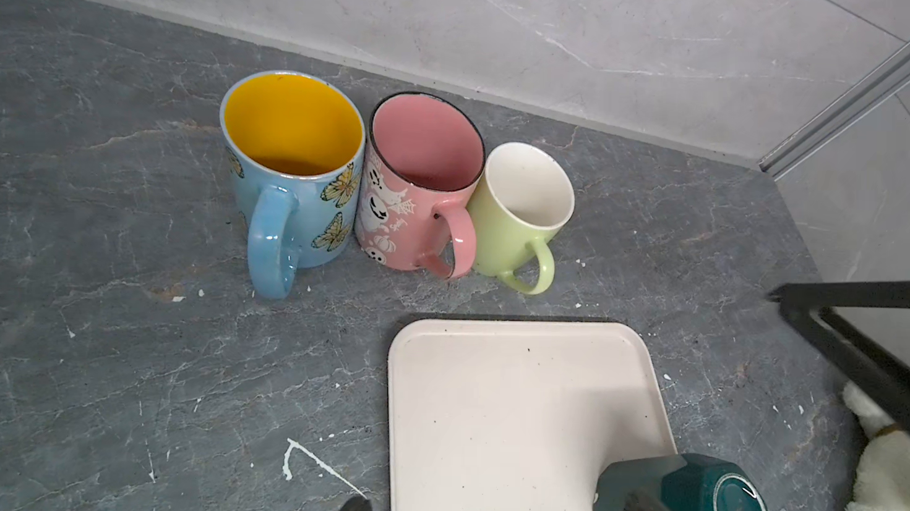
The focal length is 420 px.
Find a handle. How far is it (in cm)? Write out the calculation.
Position in the image: (271, 261)
Edge pixels: (270, 298), (274, 186)
Size in the image = sqrt((274 - 270)^2 + (298 - 186)^2) = 112 px
Real size ≈ 7.1 cm
Distance from the camera = focal length * real size / size in the image = 420 * 7.1 / 112 = 26.6 cm
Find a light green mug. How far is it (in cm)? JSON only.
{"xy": [523, 199], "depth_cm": 39.1}
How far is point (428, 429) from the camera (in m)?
0.33
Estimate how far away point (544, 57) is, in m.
0.53
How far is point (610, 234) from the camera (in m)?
0.52
